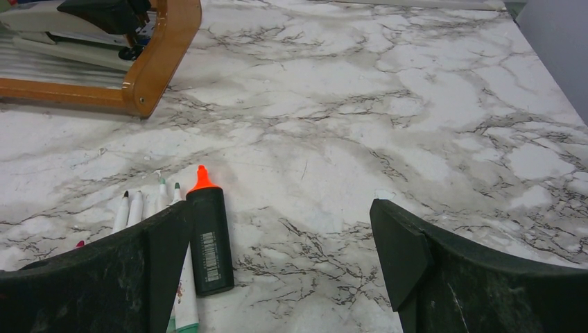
[request] Along the tool's pointing axis, how far past the tip is the highlighter located at (204, 197)?
1) 4.3cm 2) 2.5cm
[reply] 1) 4.3cm
[request] I need to line up with the white marker located at (184, 303). How far sideways?
1) right by 6.1cm 2) left by 6.1cm
[reply] 2) left by 6.1cm
[request] How much lateral travel brings the tool tip in line with the highlighter located at (204, 197)?
1) left by 5.9cm 2) right by 5.9cm
[reply] 1) left by 5.9cm
